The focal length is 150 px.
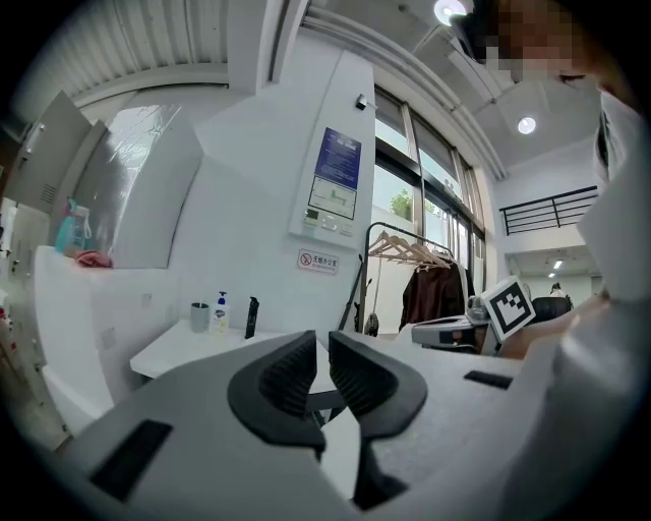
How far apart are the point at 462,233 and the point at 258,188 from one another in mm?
3254

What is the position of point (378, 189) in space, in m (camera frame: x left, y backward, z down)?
(-0.635, -1.616, -0.776)

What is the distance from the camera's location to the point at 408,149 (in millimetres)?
1940

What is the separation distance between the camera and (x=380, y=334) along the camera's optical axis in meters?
1.32

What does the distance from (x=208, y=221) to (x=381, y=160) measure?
1.88 meters

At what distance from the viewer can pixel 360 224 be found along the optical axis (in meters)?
0.97

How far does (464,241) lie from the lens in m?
2.24

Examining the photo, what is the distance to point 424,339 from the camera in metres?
0.19

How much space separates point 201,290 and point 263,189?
64.4 cm

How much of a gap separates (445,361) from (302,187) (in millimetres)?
941

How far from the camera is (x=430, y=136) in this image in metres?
2.38

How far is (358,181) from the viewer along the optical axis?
1.00 metres

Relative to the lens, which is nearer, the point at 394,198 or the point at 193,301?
the point at 193,301

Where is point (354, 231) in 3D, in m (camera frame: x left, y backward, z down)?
(-0.196, -0.947, -0.164)

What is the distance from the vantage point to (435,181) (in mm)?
1866

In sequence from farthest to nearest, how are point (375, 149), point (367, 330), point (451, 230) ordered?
1. point (451, 230)
2. point (375, 149)
3. point (367, 330)

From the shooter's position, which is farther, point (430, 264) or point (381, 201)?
point (381, 201)
